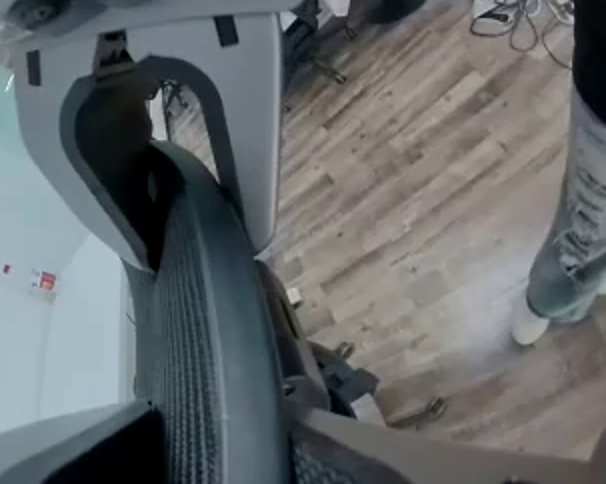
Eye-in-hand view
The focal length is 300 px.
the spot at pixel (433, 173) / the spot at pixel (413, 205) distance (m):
0.16
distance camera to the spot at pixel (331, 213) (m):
1.51
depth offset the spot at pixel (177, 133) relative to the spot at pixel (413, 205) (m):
1.62
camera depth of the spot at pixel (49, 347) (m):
0.75
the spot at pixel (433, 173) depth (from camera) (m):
1.28
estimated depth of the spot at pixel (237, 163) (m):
0.10
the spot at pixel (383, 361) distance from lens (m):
1.13
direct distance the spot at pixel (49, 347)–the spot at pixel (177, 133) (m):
2.70
